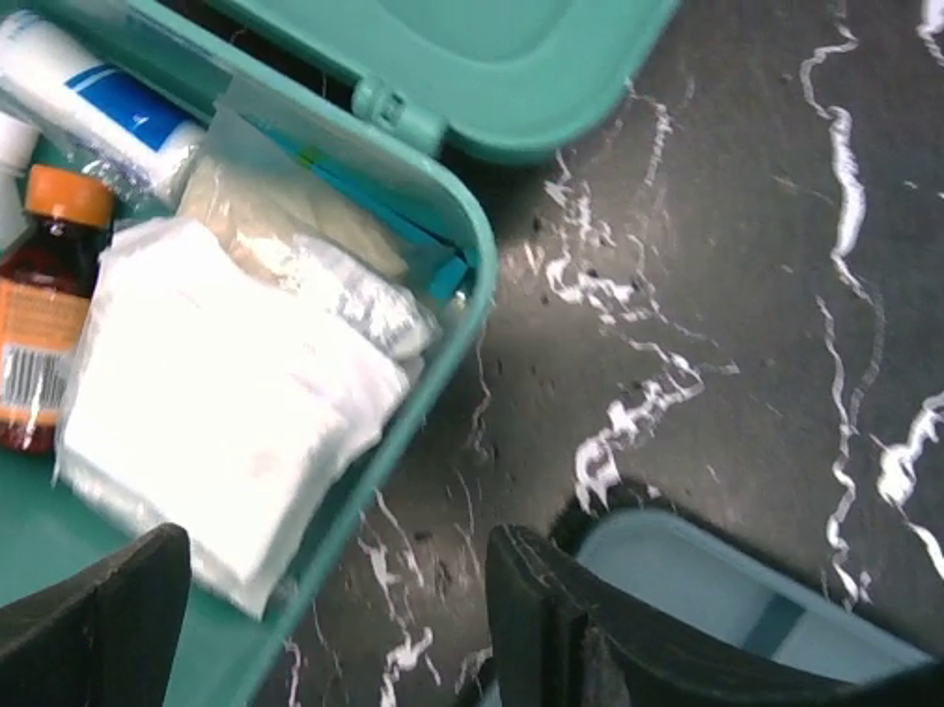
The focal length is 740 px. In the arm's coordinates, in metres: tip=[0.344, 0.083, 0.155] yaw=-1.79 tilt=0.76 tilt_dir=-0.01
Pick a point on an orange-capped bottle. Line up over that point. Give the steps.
Orange-capped bottle: at (45, 278)
Spot straight below the gripper: (415, 448)
Error right in the image: about -0.121 m
Error up in the image: about 0.062 m
Image right, in the arm's axes = (cos(yaw), sin(yaw)) = (cos(-1.79), sin(-1.79)) = (-0.217, -0.976)
Image up, in the arm's axes = (-sin(yaw), cos(yaw)) = (0.976, -0.217)
Move = error right * image right + error up * image up = -0.121 * (-0.217, -0.976) + 0.062 * (0.976, -0.217) = (0.087, 0.105) m
New position = tip + move = (0.344, 0.083) + (0.087, 0.105) = (0.431, 0.188) m
Distance to move = sqrt(0.087^2 + 0.105^2) = 0.136 m
Lined up before the move (within 0.02 m)? 0.136 >= 0.02, so no
